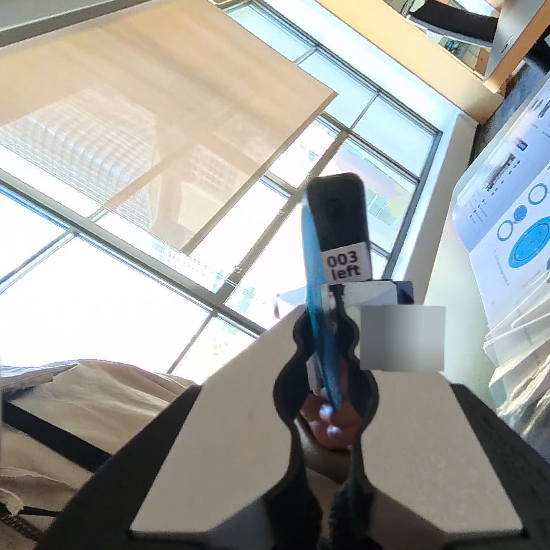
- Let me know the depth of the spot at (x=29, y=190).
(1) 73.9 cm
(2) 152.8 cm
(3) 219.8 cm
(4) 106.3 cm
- 3
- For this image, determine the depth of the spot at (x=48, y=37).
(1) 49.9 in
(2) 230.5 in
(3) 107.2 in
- 3
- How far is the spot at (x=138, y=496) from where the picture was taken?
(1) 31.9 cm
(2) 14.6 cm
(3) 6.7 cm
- 3
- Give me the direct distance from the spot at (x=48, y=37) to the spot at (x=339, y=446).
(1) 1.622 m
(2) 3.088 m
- 2
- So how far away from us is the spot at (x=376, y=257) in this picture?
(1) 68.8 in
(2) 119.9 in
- 2
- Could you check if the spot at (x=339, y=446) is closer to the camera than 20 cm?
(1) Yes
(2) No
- 2
